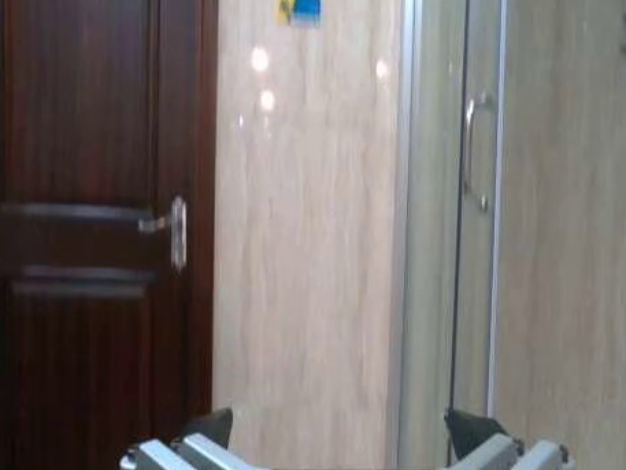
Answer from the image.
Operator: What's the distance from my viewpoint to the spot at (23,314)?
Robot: 1.27 m.
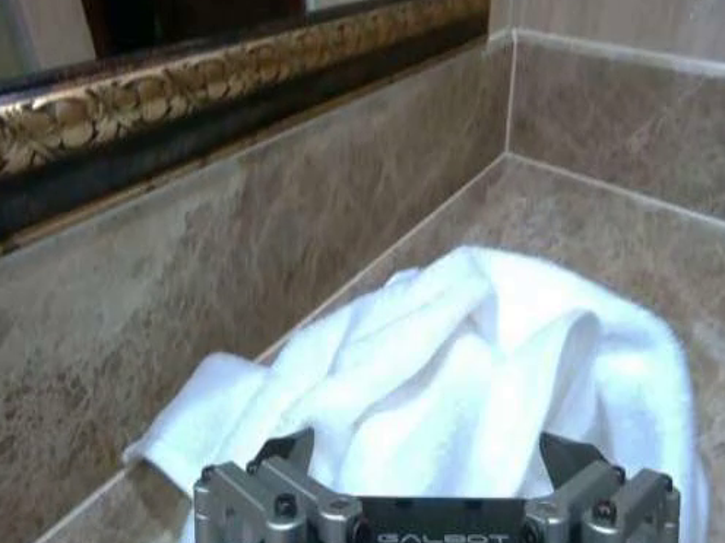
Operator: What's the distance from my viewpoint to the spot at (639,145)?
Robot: 0.51 m.
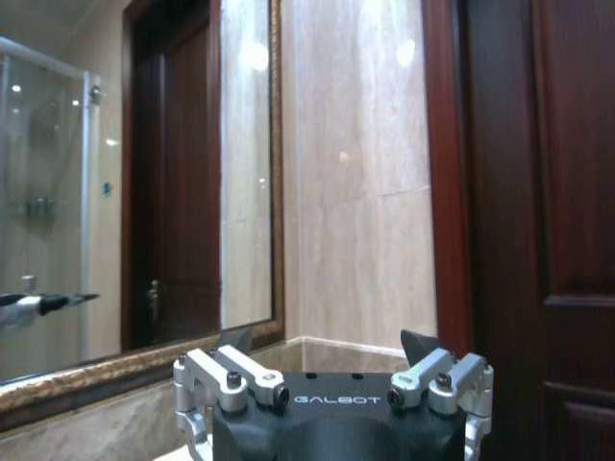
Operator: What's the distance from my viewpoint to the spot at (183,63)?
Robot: 1.40 m.
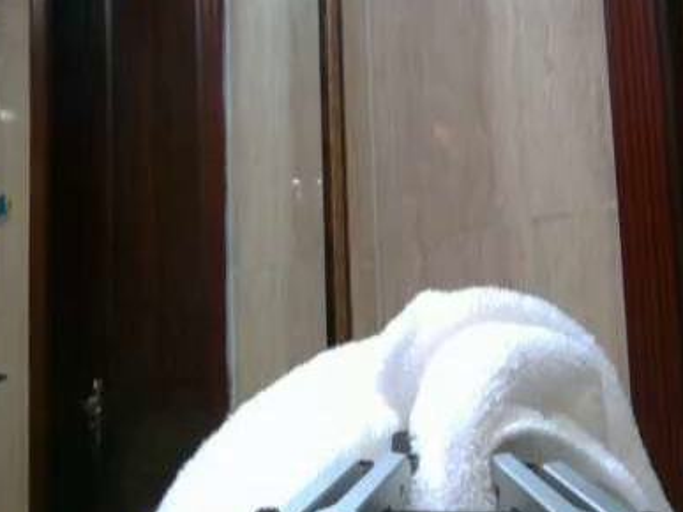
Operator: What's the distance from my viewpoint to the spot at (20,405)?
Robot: 1.49 m.
